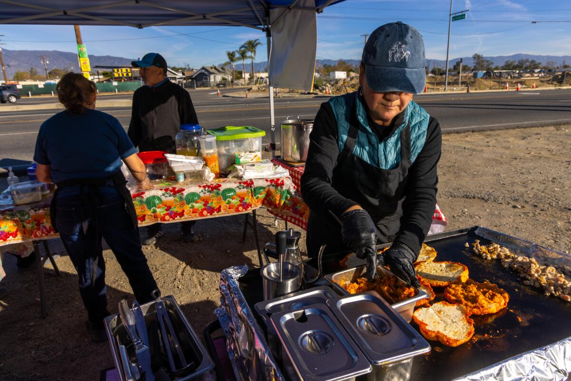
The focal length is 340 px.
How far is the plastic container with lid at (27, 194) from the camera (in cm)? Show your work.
Opposite edges: (10, 189), (44, 183)
Real size ≈ 27.6 cm
Apparent size = √((44 - 10)² + (189 - 183)²) = 35 px
Distance = focal length · real size / apparent size = 340 · 27.6 / 35 = 268.1 cm
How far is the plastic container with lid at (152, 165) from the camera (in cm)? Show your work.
Opposite edges: (138, 153), (170, 174)
Real size ≈ 36.9 cm
Apparent size = √((170 - 138)² + (174 - 153)²) = 38 px
Distance = focal length · real size / apparent size = 340 · 36.9 / 38 = 330.2 cm
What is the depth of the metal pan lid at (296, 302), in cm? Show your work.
Opposite edges: (256, 310), (334, 291)
Real size ≈ 27.3 cm
Apparent size = √((334 - 256)² + (310 - 291)²) = 80 px
Distance = focal length · real size / apparent size = 340 · 27.3 / 80 = 116.0 cm
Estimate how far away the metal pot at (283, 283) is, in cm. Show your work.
Opposite edges: (260, 276), (301, 276)
Real size ≈ 15.4 cm
Apparent size = 301 - 260 = 41 px
Distance = focal length · real size / apparent size = 340 · 15.4 / 41 = 127.7 cm
